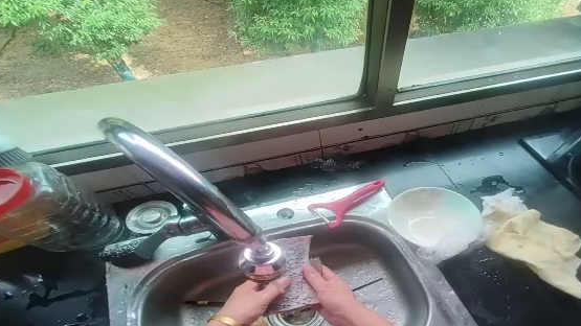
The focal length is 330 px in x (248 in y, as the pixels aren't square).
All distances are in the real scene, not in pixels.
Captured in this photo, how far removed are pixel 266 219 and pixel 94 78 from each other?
7.64 metres

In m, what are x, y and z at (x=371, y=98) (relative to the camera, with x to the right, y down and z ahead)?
(0.139, -0.140, 0.579)

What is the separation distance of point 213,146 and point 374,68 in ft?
1.00

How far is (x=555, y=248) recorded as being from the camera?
0.44 metres

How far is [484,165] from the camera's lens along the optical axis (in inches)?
24.55

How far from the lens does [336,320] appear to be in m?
0.37

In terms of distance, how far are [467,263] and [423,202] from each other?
151 mm

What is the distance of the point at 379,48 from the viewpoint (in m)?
0.49

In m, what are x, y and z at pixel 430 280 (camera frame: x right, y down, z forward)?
(0.218, 0.242, 0.457)

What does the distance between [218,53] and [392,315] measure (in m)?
7.74

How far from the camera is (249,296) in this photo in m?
0.39

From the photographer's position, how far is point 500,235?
0.48 metres

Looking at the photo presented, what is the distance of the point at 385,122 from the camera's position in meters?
0.63

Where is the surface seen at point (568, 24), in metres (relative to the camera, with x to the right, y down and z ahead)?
(0.636, -0.417, 0.759)

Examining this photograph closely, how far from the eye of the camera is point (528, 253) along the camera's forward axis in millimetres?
440

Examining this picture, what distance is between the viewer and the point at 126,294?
528 millimetres
